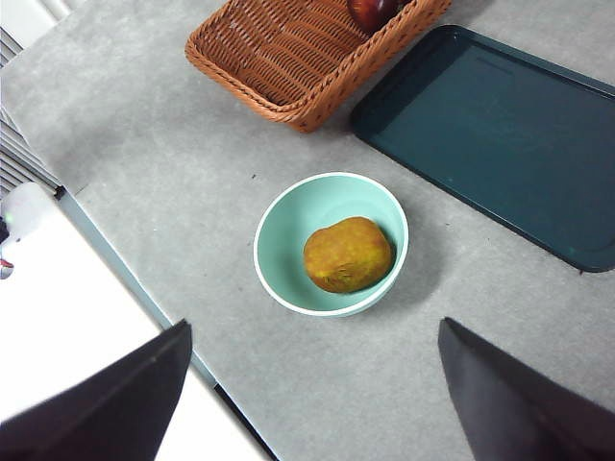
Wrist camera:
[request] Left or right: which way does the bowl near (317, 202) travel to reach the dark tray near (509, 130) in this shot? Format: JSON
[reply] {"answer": "right"}
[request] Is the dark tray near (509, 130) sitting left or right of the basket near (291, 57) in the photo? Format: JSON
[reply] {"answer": "right"}
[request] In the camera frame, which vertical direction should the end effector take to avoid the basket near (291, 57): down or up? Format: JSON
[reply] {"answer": "down"}
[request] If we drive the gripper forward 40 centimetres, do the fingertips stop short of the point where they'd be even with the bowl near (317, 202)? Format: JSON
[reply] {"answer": false}
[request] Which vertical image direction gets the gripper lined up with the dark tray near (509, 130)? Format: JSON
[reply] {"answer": "up"}
